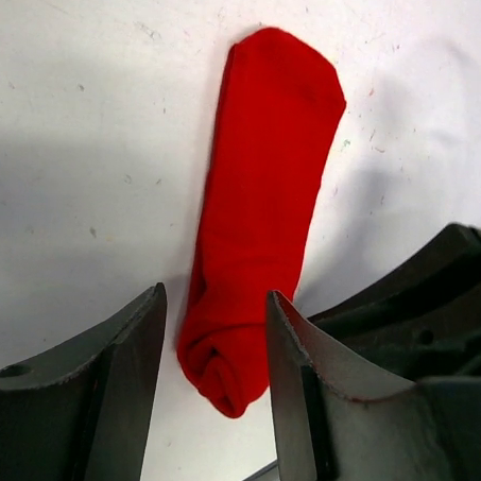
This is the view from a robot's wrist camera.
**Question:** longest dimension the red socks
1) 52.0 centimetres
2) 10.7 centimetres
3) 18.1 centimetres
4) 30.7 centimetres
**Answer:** 3

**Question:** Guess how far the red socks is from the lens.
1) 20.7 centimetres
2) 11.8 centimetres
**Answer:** 1

